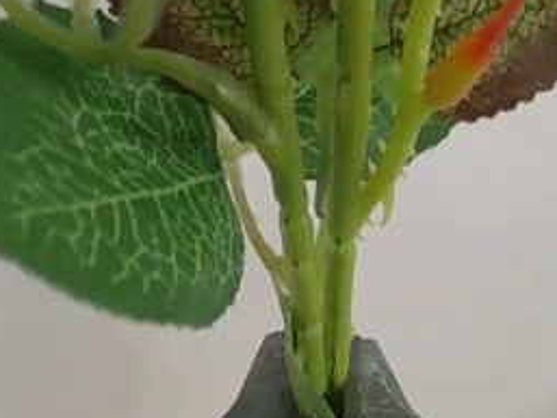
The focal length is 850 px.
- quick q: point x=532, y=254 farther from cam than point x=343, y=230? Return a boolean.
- true
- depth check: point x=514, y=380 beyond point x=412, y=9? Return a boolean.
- true
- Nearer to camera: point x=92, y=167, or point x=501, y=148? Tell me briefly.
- point x=92, y=167
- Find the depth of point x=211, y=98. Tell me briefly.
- 10.6 cm from the camera.
